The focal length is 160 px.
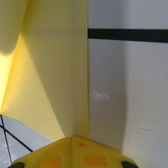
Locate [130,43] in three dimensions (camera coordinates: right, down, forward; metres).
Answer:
(0.016, -0.014, 0.058)

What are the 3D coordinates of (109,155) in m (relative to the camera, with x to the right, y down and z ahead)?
(0.011, 0.031, 0.068)

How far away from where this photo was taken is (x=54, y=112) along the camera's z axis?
0.314 ft

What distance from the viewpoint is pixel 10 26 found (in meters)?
0.075

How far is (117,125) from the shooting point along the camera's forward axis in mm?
71

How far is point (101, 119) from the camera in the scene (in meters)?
0.076

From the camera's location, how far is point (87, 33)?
66 millimetres

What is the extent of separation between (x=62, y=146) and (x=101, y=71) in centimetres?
4.1

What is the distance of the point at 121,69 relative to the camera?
6.2cm

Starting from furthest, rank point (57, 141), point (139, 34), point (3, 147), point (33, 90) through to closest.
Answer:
point (3, 147), point (33, 90), point (57, 141), point (139, 34)

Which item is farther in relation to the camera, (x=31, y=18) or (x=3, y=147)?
(x=3, y=147)

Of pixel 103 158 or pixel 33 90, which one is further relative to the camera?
pixel 33 90

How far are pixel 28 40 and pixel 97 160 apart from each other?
7.4 cm

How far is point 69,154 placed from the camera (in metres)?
0.068

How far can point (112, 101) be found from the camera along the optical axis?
0.227 ft

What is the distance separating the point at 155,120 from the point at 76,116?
0.040 metres

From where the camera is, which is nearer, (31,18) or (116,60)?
(116,60)

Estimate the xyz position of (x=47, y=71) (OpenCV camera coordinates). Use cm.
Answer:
(-2.1, -0.7, 8.9)

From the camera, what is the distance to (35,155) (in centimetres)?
6.7

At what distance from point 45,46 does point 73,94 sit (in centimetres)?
3.0

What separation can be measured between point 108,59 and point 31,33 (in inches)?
1.95

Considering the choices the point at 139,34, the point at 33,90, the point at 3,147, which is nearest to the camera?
the point at 139,34

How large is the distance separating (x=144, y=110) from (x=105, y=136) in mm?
25
